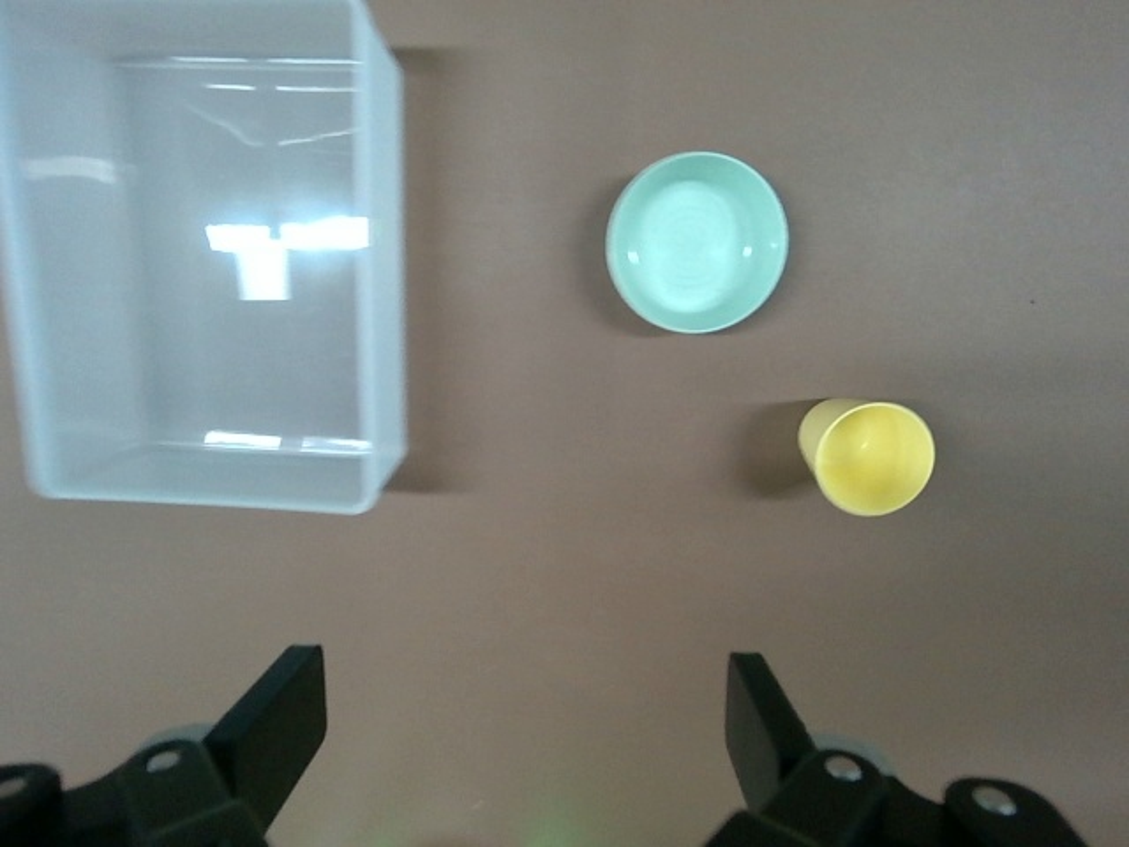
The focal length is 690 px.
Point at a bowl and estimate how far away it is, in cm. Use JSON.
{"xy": [697, 242], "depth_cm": 50.1}
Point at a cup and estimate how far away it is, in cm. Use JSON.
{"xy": [868, 457], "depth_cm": 49.1}
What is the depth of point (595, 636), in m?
0.566
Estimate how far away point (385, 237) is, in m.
0.483
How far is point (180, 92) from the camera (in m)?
0.504
